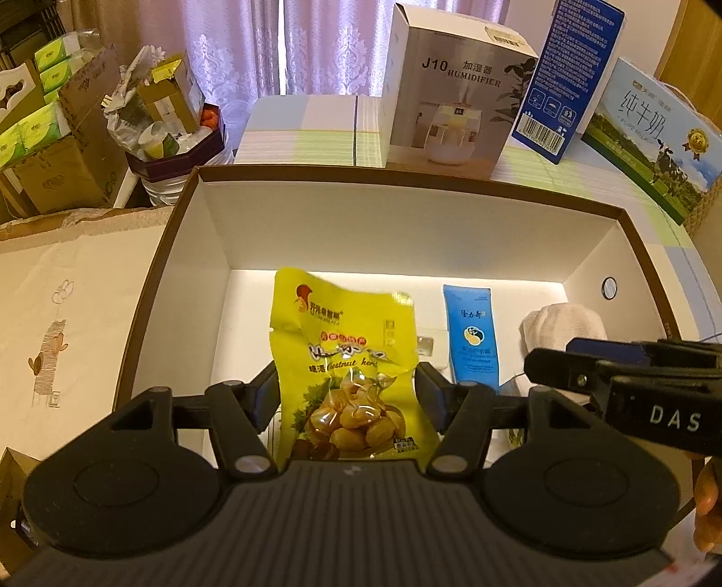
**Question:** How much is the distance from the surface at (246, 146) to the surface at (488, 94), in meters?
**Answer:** Approx. 0.284 m

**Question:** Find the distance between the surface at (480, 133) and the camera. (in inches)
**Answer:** Approx. 12.1 in

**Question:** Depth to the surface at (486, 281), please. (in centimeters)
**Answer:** Approx. 29.1 cm

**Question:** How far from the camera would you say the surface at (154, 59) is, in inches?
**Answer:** Approx. 25.9 in

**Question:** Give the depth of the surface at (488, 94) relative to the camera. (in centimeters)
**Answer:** Approx. 26.7 cm

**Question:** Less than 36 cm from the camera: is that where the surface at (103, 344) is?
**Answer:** No

